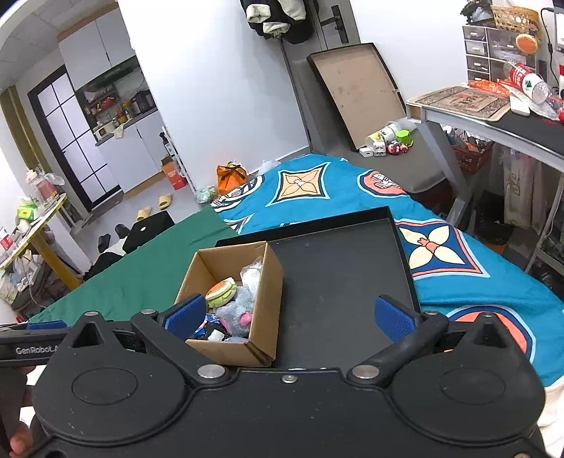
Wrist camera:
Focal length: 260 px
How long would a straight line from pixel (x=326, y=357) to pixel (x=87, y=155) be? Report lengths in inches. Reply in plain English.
The direct distance between pixel (x=326, y=357) and pixel (x=87, y=155) works out to 130.7in.
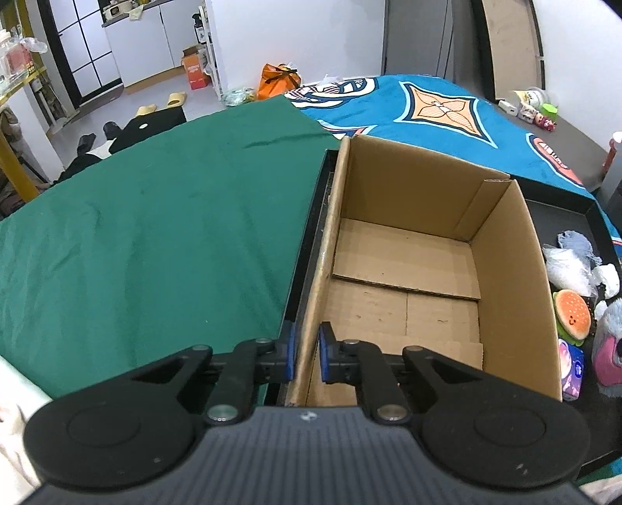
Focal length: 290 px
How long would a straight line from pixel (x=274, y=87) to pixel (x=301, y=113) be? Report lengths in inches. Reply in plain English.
The direct distance between pixel (x=274, y=87) and pixel (x=301, y=113) works out to 33.2in.
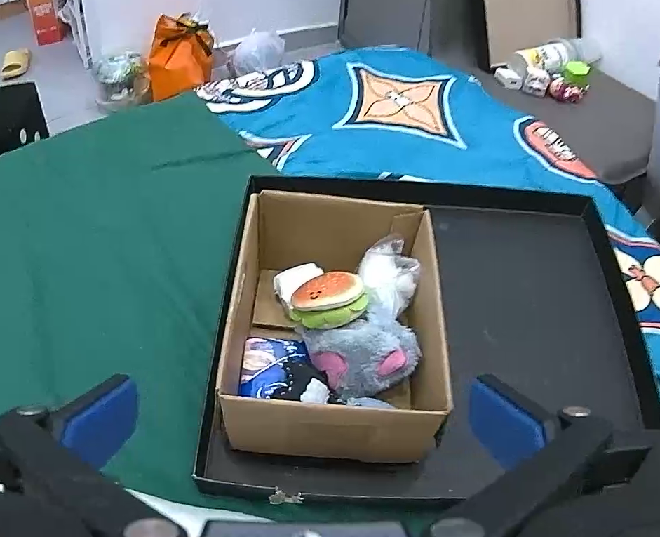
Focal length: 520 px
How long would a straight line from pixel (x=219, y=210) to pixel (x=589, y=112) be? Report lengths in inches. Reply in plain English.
The direct distance between pixel (x=219, y=210) and pixel (x=589, y=112) works out to 26.8in.
